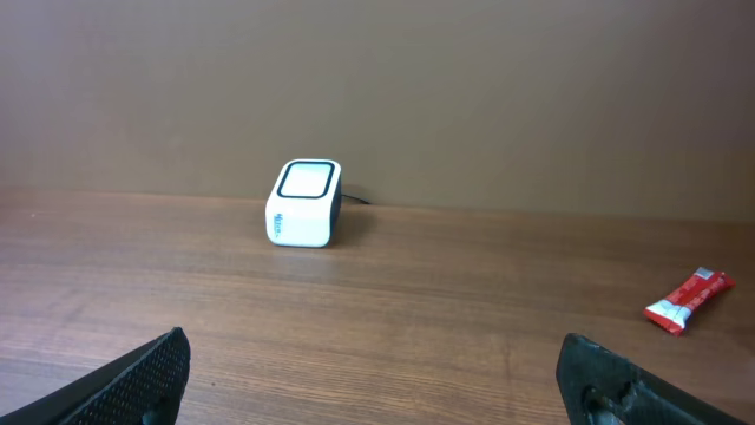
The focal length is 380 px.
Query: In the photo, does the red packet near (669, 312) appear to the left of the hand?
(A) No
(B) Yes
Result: A
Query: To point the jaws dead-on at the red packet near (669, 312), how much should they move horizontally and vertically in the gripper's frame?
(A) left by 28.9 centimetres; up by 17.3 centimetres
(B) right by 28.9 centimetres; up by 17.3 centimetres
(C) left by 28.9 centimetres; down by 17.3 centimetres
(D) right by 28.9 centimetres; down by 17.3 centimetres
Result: D
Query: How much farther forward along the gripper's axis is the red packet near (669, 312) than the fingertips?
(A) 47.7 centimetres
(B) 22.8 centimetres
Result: B
